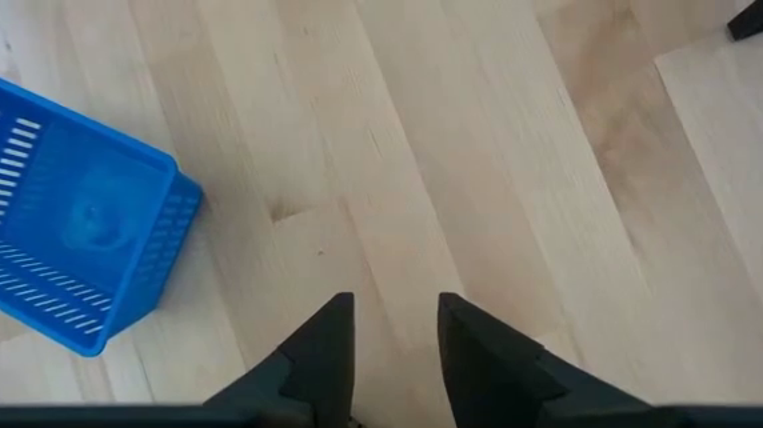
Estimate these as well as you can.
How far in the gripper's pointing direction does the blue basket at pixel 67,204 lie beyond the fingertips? 0.188 m
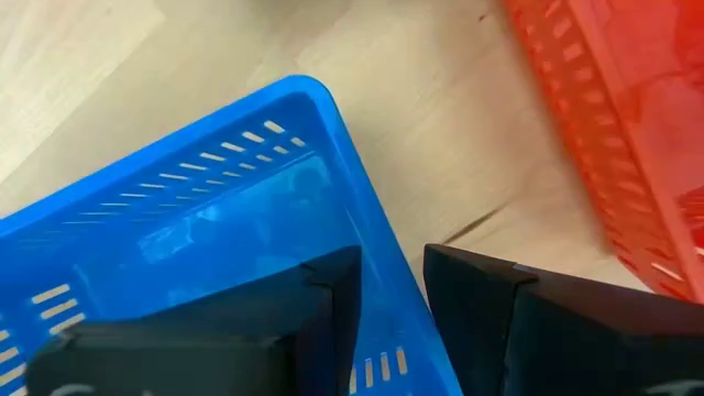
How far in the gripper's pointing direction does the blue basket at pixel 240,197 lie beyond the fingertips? 0.041 m
